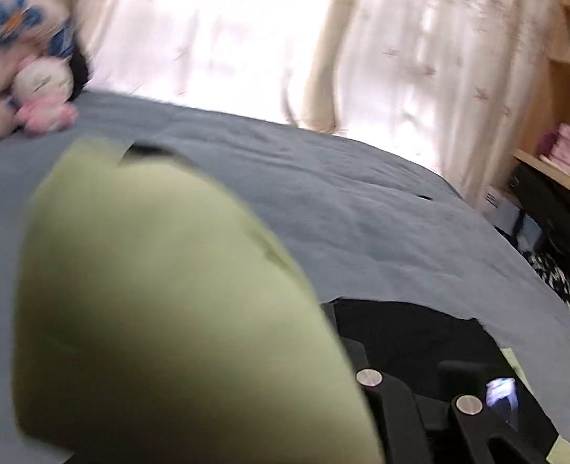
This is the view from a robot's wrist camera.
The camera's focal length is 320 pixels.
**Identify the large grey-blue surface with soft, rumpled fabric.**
A bed

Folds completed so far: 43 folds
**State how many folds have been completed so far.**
43 folds

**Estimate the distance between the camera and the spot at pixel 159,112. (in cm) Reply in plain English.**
91.4 cm from the camera.

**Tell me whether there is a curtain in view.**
Yes, there is a light curtain in the background.

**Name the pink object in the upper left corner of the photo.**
A stuffed toy

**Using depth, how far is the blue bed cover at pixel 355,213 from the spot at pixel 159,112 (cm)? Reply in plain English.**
Around 69.0 cm.

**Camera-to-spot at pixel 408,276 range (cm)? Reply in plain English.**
The spot at pixel 408,276 sits about 50.1 cm away.

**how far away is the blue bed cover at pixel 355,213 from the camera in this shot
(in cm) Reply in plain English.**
The blue bed cover at pixel 355,213 sits about 64.1 cm away.

